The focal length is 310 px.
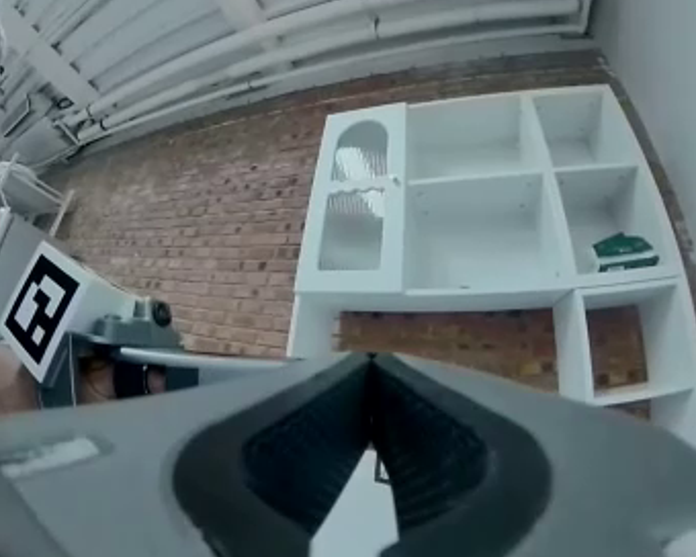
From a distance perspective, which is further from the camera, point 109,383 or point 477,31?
point 477,31

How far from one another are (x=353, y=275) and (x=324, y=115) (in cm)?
117.6

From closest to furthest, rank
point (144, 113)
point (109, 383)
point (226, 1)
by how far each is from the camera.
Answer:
point (109, 383) < point (226, 1) < point (144, 113)

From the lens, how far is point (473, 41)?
125.9cm

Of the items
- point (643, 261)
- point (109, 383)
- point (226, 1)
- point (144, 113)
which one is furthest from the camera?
point (144, 113)

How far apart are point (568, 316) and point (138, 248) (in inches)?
84.80

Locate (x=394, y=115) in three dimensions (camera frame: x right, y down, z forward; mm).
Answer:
(158, -562, 965)

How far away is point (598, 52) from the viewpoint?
1109mm

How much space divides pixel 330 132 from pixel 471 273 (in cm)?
71.7

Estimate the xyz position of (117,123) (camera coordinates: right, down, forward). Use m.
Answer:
(-2.052, -1.205, 2.145)

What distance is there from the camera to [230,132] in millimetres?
1834

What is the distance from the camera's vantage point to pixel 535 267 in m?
0.923

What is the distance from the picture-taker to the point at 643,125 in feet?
3.082

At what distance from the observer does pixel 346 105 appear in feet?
5.110

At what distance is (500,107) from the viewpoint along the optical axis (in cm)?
89.8

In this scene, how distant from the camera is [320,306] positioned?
3.258ft

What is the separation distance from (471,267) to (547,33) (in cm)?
140.7

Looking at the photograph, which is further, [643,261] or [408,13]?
[408,13]

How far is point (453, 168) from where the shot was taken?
1.107 m

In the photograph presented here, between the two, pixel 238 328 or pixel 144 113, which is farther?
pixel 144 113

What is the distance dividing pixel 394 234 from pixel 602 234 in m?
0.737

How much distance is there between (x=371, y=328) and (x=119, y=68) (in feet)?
10.221

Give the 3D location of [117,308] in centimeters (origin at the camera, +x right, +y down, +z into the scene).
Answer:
(-16.7, 3.0, 20.6)
